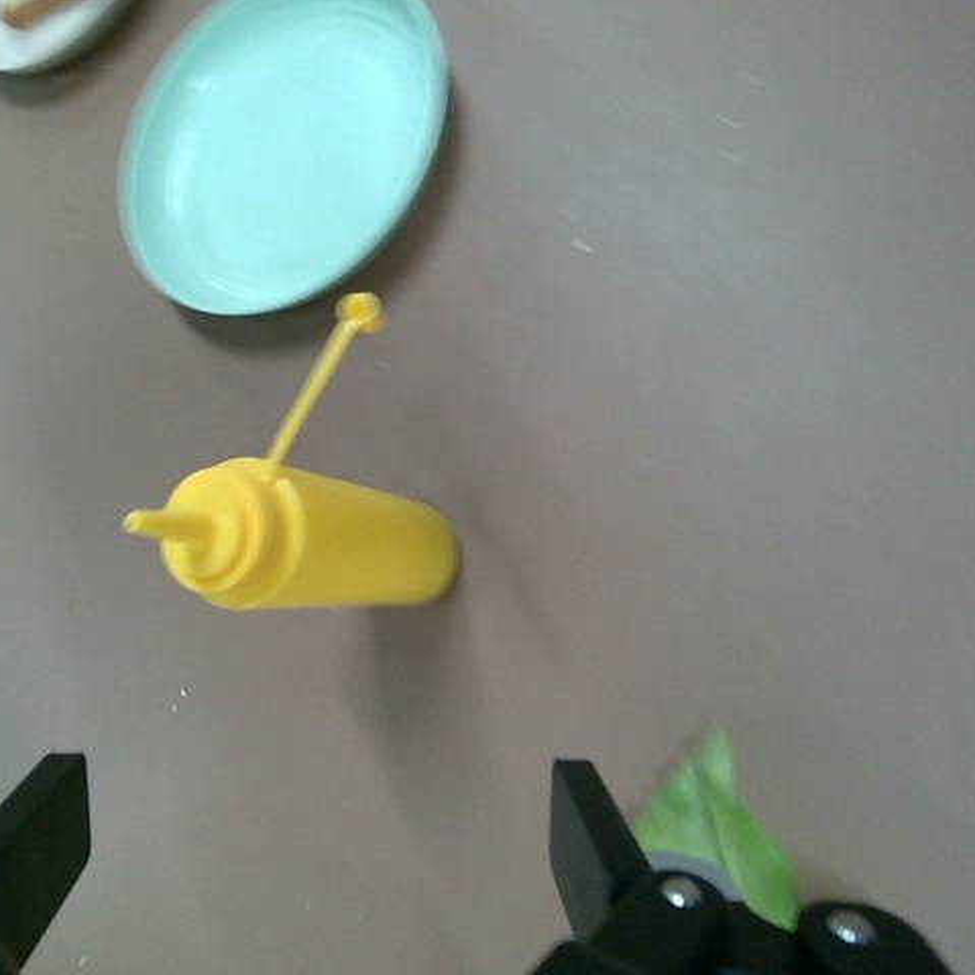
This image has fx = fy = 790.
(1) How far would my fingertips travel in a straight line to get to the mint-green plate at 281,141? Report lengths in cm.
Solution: About 37.6 cm straight-line.
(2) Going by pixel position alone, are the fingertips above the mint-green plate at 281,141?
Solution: No.
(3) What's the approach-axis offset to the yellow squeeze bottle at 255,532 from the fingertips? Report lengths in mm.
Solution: Close to 67 mm.
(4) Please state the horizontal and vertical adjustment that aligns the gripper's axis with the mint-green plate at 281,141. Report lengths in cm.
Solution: To center the mint-green plate at 281,141 on the tool axis, the gripper moves 4.1 cm left and 22.1 cm up.
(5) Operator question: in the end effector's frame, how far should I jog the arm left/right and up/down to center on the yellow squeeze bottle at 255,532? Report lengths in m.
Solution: The in-plane displacement from the gripper axis to the yellow squeeze bottle at 255,532 amounts to 0.024 m left and 0.040 m up.
